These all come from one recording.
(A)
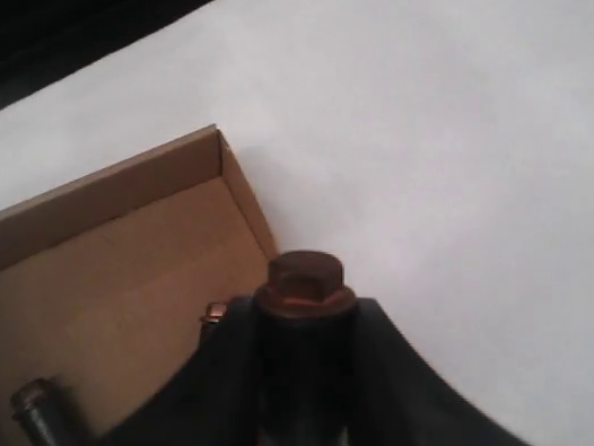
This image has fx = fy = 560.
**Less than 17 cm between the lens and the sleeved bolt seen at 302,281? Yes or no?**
yes

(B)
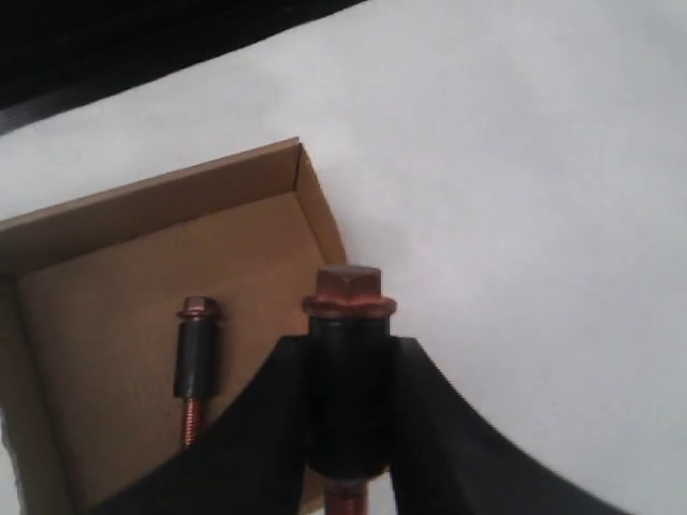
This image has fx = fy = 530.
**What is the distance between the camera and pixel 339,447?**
10.5 cm

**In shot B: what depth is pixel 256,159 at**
25.1 cm

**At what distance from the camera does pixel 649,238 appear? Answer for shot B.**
35.2 cm

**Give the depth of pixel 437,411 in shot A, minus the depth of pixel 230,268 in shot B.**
-20.9 cm

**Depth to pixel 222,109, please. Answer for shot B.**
33.8 cm

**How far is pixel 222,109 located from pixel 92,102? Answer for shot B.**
7.5 cm

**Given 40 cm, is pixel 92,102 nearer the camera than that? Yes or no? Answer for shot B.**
yes

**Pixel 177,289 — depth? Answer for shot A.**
28.8 cm

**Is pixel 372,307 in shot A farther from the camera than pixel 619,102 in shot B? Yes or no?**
no

